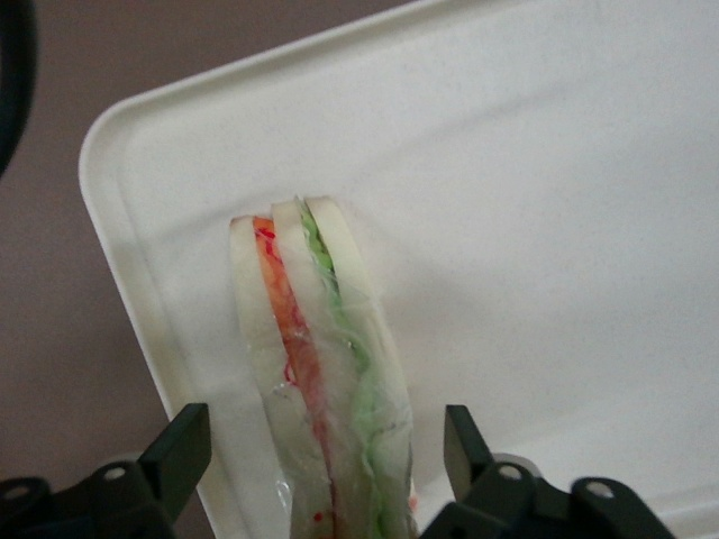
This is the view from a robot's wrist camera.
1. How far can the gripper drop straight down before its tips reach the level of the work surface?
About 4.7 cm.
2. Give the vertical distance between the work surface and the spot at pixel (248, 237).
About 3.3 cm.
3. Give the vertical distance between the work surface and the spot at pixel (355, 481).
About 7.3 cm.
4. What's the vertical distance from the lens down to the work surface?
About 20.0 cm.
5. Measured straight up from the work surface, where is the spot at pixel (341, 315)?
About 5.2 cm.
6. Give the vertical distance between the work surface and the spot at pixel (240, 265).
About 4.0 cm.
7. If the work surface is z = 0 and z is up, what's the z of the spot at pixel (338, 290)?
About 4.6 cm.
